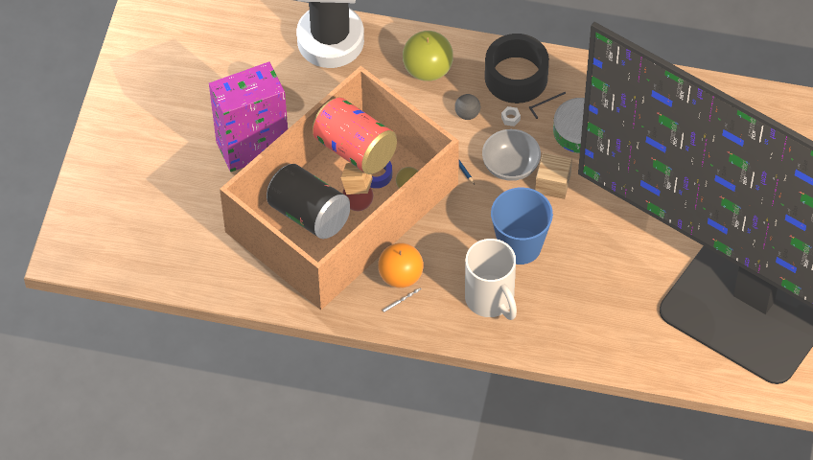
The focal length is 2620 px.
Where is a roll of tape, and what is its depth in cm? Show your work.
Location: (517, 50)
Edge pixels: (517, 34), (517, 103)
Apparent size = 103 − 34 = 69 px
True size ≈ 10.9 cm
Depth = focal length × true size / apparent size = 2620 × 10.9 / 69 = 413.9 cm
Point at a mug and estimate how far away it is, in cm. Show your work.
Location: (491, 279)
Edge pixels: (490, 239), (490, 316)
Apparent size = 316 − 239 = 77 px
True size ≈ 11.8 cm
Depth = focal length × true size / apparent size = 2620 × 11.8 / 77 = 401.5 cm
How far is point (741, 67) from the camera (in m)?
5.024
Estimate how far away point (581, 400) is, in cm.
464.9
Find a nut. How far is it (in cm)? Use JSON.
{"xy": [510, 112], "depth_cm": 403.7}
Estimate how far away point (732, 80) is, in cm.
407.2
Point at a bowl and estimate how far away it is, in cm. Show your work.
Location: (511, 154)
Edge pixels: (482, 155), (540, 155)
Apparent size = 540 − 482 = 58 px
True size ≈ 8.7 cm
Depth = focal length × true size / apparent size = 2620 × 8.7 / 58 = 393.0 cm
